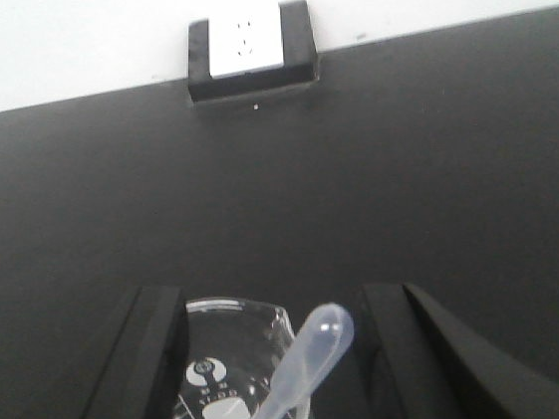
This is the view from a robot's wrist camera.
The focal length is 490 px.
The camera sees the spot at pixel (169,210) at a depth of 39.8 cm.
The distance from the camera to the spot at pixel (431,345) comes out to 9.2 cm.
In camera coordinates, the spot at pixel (355,209) has a depth of 34.8 cm.
